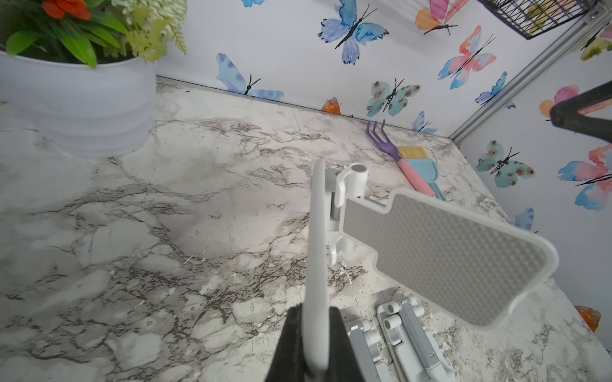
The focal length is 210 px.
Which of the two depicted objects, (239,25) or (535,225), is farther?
(535,225)

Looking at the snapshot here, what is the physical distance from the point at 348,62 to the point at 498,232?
46.6 cm

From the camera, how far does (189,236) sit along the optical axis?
9.40 inches

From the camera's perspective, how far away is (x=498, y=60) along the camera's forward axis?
1.843ft

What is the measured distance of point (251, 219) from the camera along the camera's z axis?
28.0 cm

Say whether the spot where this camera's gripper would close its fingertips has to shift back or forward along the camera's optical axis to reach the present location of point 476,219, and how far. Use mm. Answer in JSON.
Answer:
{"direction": "back", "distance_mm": 21}

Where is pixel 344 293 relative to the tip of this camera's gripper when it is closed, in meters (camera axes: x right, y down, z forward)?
(0.046, 0.070, 0.185)

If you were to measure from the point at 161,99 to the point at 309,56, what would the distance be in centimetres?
26.9

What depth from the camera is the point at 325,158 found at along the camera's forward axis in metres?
0.41

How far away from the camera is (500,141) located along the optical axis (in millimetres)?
671

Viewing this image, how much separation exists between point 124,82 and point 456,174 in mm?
718

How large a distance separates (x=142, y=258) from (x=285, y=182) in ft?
0.64

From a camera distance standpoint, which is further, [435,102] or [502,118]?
[502,118]

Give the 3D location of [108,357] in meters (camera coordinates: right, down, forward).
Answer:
(-0.159, 0.120, 0.169)

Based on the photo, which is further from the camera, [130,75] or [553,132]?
[553,132]

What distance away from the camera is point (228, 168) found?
1.004ft

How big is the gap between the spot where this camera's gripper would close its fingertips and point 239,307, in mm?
158

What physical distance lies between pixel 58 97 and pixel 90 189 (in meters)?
0.09

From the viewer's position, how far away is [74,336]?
0.549 ft

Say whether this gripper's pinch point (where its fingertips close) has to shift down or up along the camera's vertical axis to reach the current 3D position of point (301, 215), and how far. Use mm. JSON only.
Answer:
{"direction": "up", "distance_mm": 22}

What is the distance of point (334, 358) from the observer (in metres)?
0.07

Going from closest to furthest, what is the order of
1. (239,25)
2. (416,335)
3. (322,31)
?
(416,335) → (239,25) → (322,31)

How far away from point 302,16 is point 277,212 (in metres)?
0.31

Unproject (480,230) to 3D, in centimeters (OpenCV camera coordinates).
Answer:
(6.0, 1.2, 7.5)

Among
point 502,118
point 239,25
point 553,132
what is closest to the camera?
point 239,25

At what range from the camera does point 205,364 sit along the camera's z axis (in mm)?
190

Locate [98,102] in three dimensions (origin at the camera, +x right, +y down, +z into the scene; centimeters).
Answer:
(-18.1, -7.4, 18.4)
